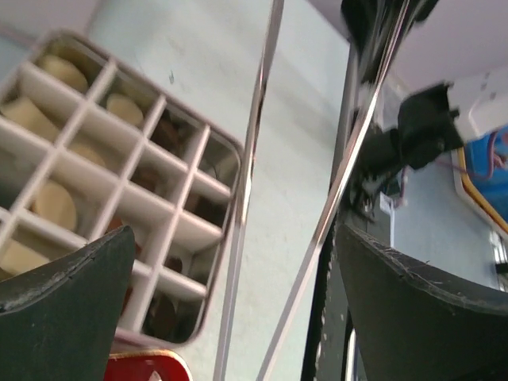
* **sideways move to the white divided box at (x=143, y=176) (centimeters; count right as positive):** -7.6
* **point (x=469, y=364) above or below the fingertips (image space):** below
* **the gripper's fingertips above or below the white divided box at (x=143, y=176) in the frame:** below
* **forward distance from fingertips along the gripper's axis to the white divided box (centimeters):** 10.5
